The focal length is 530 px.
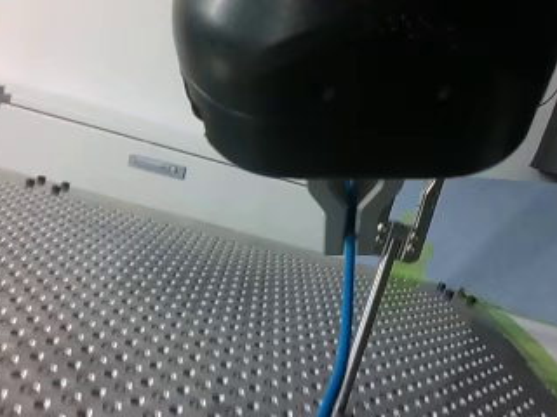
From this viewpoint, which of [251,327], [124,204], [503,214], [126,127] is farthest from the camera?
[126,127]

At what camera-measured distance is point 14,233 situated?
1.527ft

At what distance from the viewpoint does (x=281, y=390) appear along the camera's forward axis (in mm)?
322

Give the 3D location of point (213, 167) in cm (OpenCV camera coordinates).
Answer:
(-13.7, -8.6, 112.9)

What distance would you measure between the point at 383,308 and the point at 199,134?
928 millimetres

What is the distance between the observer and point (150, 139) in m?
1.135

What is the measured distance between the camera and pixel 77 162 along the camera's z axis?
113.6cm

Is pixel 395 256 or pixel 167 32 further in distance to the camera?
pixel 167 32

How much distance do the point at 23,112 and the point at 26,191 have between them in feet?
1.953

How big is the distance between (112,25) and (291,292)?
106.8 centimetres

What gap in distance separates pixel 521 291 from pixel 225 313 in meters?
0.635

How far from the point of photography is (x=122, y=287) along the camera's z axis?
414 millimetres

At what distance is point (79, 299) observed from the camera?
37.3 cm

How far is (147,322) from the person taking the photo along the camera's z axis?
0.366 metres

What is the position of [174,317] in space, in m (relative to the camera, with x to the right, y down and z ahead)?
(-0.075, 0.079, 0.384)

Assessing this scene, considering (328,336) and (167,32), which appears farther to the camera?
(167,32)

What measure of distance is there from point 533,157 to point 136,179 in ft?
3.157

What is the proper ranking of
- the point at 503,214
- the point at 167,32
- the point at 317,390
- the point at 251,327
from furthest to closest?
the point at 167,32
the point at 503,214
the point at 251,327
the point at 317,390

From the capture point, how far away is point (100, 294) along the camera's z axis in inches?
15.39

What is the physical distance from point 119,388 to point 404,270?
507mm

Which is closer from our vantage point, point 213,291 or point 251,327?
point 251,327

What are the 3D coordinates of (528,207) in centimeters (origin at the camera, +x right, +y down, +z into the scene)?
(51.2, -0.2, 106.2)

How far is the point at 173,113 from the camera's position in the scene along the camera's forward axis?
1.370m
